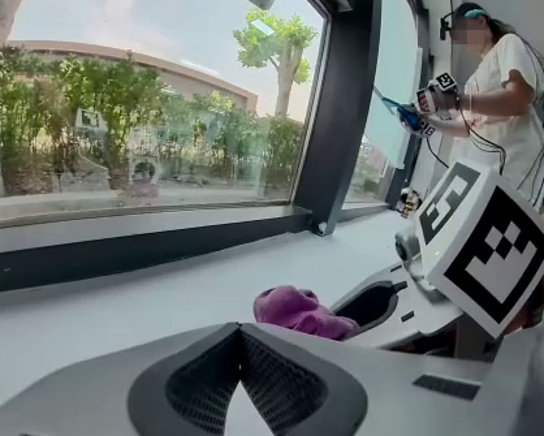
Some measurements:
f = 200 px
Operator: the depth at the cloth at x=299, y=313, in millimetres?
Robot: 172 mm.
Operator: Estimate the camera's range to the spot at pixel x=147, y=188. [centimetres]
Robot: It's roughly 27.3 cm from the lens.
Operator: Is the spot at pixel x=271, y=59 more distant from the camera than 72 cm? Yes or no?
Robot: No
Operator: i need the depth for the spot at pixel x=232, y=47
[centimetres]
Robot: About 29.1 cm.
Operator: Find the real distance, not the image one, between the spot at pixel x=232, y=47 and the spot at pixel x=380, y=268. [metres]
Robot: ~0.555 m
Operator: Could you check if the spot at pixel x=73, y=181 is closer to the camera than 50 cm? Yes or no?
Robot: Yes
